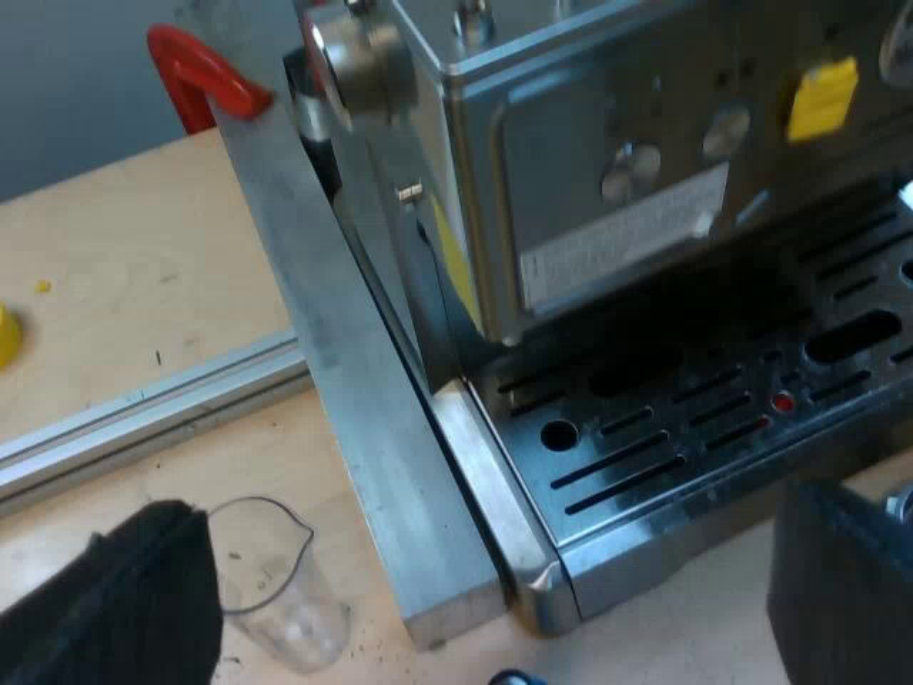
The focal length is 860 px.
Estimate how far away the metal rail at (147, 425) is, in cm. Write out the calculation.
Actual size ~ 3.6 cm
Endpoints: (134, 394), (157, 449)
Size in pixels = sqrt((157 - 134)**2 + (449 - 394)**2) = 60 px
Distance from the camera = focal length * actual size / size in pixels = 860 * 3.6 / 60 = 51.6 cm
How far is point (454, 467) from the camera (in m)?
0.459
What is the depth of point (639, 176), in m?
0.241
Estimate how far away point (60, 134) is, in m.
0.758
